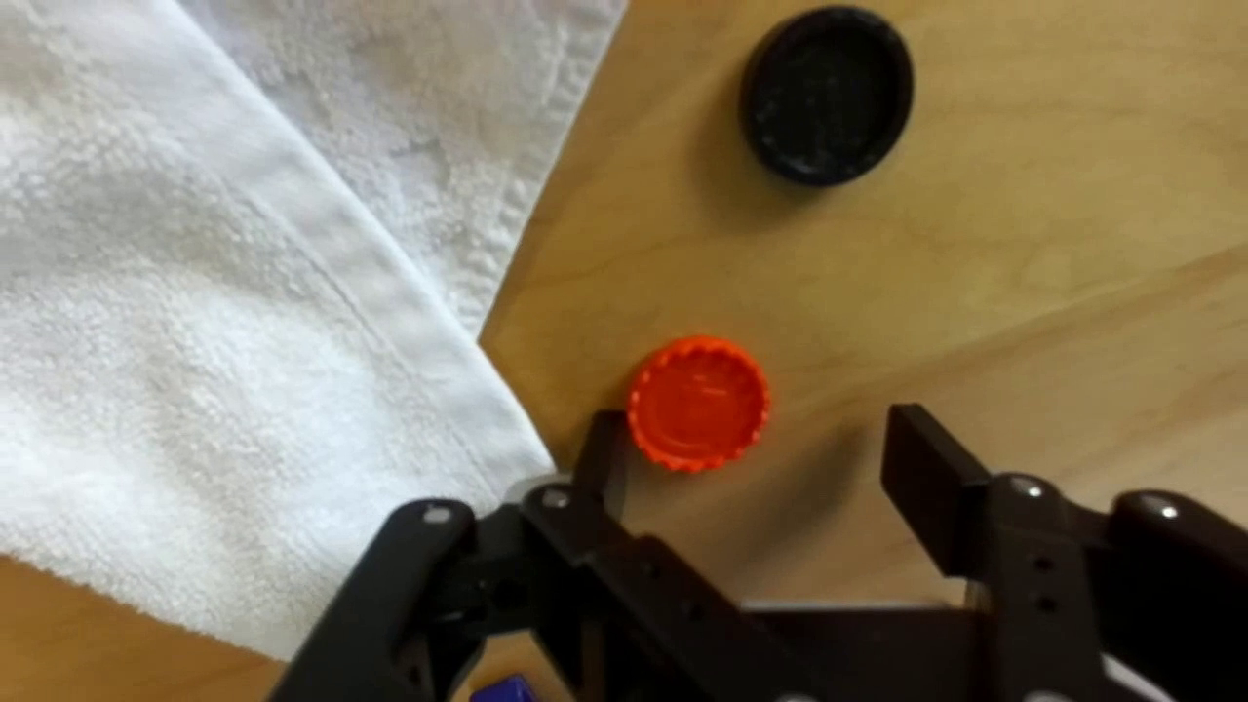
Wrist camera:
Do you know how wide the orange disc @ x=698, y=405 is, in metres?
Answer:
0.031 metres
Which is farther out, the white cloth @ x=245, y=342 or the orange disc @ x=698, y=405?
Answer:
My answer is the orange disc.
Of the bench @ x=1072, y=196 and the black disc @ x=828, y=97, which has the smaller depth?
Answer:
I'd say the black disc.
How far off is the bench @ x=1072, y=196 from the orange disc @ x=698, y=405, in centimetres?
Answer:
Estimated: 9.0 centimetres.
